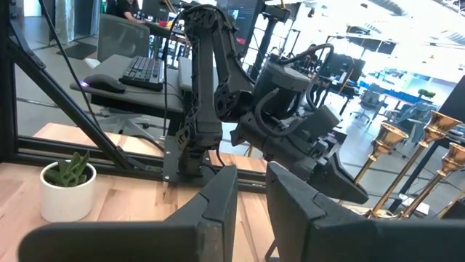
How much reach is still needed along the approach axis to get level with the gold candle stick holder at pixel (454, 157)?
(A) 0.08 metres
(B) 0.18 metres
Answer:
(B) 0.18 metres
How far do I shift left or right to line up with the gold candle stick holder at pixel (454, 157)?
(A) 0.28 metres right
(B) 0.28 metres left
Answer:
(A) 0.28 metres right
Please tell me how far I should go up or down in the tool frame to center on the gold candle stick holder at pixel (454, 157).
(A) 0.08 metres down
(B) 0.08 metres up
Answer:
(A) 0.08 metres down
